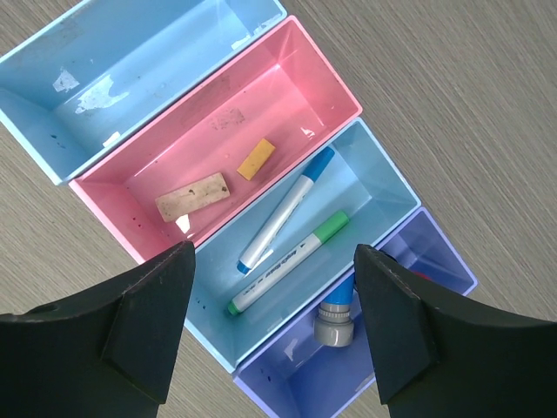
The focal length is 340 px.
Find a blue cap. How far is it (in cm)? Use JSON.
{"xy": [240, 266], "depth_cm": 27.0}
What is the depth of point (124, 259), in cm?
26.9
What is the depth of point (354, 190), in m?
0.29
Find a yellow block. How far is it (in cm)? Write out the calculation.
Location: (252, 165)
Edge pixels: (243, 175), (269, 143)
Apparent size = sqrt((269 - 243)**2 + (175 - 143)**2) = 41 px
Physical size ~ 3.1 cm
Depth = focal length * physical size / apparent size = 340 * 3.1 / 41 = 25.7 cm
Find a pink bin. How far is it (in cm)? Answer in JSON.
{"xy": [279, 93], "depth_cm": 27.6}
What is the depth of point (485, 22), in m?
0.30
